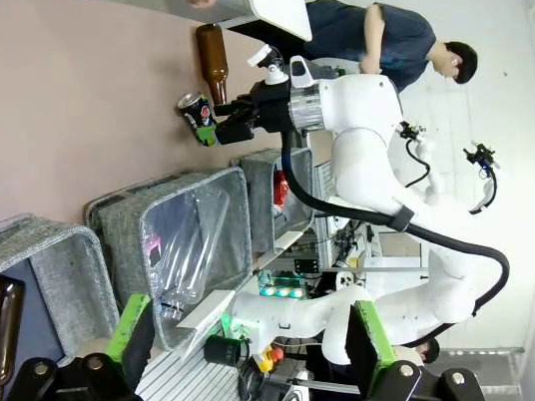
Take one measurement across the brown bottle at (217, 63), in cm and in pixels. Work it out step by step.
True size ≈ 5.3 cm
Edges: (201, 66), (227, 62)
Size in pixels = √((227 - 201)² + (66 - 62)²) = 26 px
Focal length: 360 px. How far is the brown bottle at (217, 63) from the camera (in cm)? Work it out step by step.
Distance = focal length · true size / size in pixels = 360 · 5.3 / 26 = 73.4 cm
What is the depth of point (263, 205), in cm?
77.6
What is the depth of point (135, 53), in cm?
55.2
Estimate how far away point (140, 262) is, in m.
0.436
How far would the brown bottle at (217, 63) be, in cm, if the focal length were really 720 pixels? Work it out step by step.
Distance = focal length · true size / size in pixels = 720 · 5.3 / 26 = 146.8 cm
